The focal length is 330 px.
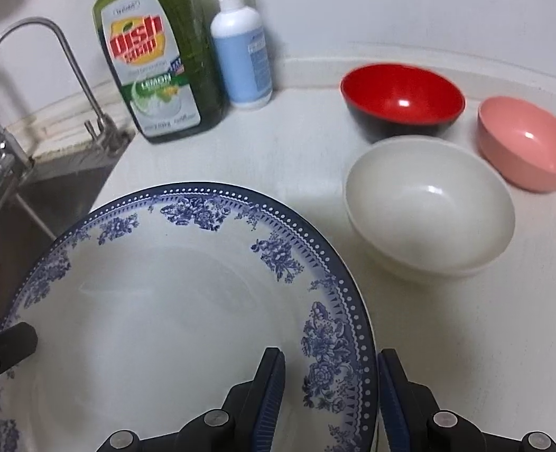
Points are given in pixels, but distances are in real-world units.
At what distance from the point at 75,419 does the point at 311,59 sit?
0.419 metres

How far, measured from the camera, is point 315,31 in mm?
349

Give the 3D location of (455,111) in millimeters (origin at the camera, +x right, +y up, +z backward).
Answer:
(156, 111, -254)

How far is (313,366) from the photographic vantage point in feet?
0.361

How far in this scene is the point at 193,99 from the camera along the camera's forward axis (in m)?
0.331

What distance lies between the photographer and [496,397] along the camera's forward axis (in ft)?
0.499

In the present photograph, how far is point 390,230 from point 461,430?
0.199 meters

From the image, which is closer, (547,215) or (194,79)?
(547,215)

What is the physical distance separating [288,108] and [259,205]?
25.9 cm

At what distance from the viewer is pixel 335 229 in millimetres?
255

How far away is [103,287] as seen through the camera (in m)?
0.164

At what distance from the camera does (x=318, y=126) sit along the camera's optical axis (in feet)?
1.132

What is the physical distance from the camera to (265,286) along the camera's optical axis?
142 mm

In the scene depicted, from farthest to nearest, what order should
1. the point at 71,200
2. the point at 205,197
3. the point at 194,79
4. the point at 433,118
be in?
the point at 71,200 > the point at 194,79 > the point at 433,118 > the point at 205,197

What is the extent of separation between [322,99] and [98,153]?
13.08 inches

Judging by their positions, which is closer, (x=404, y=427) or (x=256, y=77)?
(x=404, y=427)

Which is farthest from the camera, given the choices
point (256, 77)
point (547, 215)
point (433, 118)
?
point (256, 77)

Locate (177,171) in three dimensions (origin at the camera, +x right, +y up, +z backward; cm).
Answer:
(-10.9, 6.1, -33.8)

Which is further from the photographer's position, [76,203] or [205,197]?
[76,203]

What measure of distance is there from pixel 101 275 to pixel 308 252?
0.119 meters

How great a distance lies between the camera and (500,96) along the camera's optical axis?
0.267 m

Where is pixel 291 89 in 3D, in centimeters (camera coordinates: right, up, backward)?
(1.2, 18.2, -40.6)

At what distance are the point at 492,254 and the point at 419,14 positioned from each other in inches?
11.72
